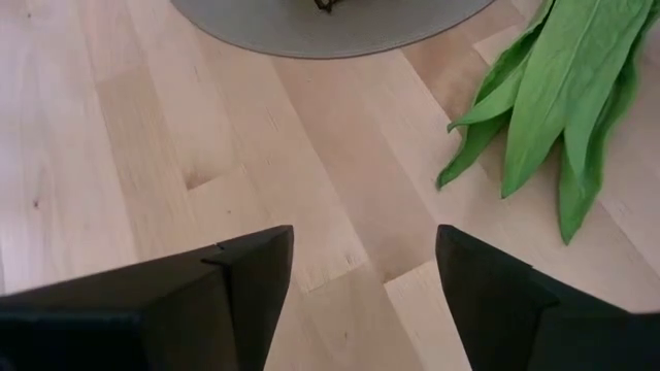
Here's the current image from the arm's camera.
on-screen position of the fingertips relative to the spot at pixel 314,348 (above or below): Above.
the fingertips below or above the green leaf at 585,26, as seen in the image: Below.
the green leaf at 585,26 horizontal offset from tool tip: Right 13.9 cm.
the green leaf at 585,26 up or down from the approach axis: Up.
